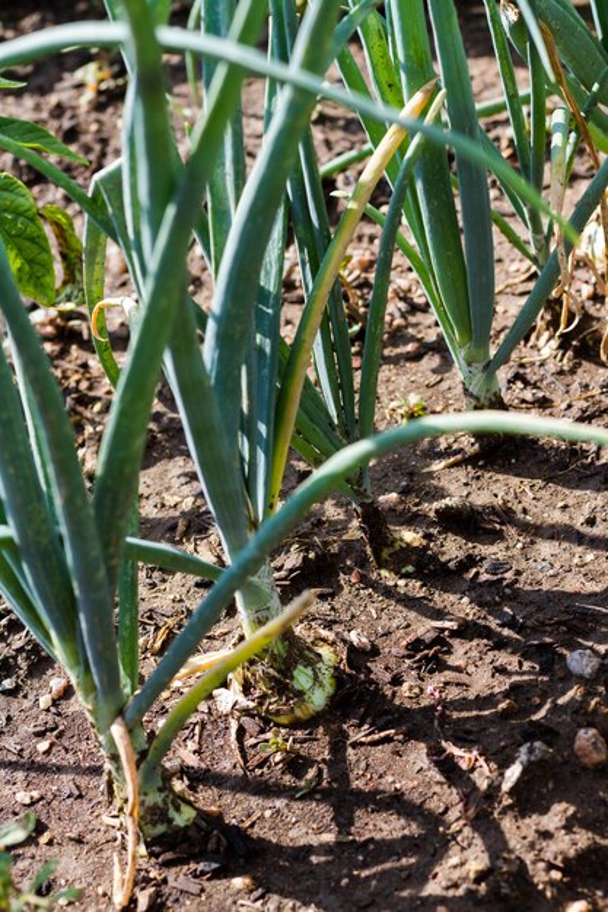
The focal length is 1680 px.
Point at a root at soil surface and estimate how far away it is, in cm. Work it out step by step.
Pixel: (290, 679)
Edge pixels: (247, 698), (337, 660)
Span in the image = sqrt((337 - 247)^2 + (698 - 660)^2) = 98 px
Actual span ≈ 5.4 cm
Distance from the camera = focal length * actual span / span in the image = 1680 * 5.4 / 98 = 92.6 cm
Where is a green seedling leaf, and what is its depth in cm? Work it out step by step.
Pixel: (66, 254)
Edge pixels: (57, 206), (78, 305)
Span in the image = sqrt((78 - 57)^2 + (305 - 206)^2) = 101 px
Actual span ≈ 7.1 cm
Distance from the camera = focal length * actual span / span in the image = 1680 * 7.1 / 101 = 118.1 cm
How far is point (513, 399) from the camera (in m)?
1.119
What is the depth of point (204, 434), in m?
0.803
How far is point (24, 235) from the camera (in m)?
0.970
